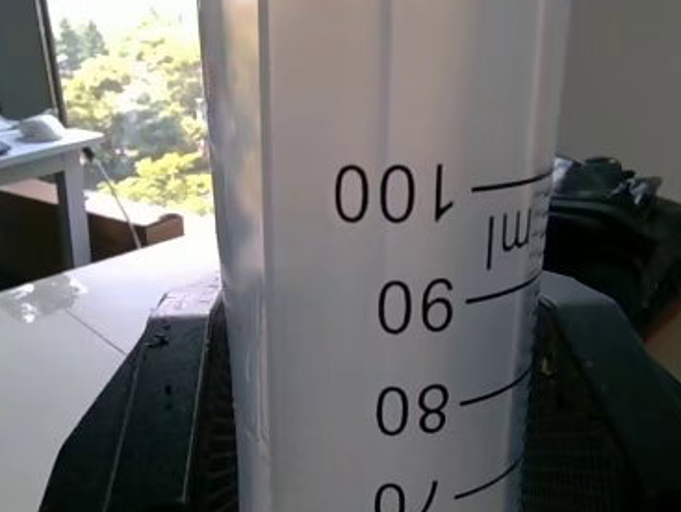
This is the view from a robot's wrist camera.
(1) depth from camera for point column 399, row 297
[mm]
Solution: 67mm
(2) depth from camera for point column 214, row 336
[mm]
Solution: 78mm
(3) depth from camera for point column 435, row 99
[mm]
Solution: 63mm
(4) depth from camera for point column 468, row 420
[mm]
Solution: 73mm
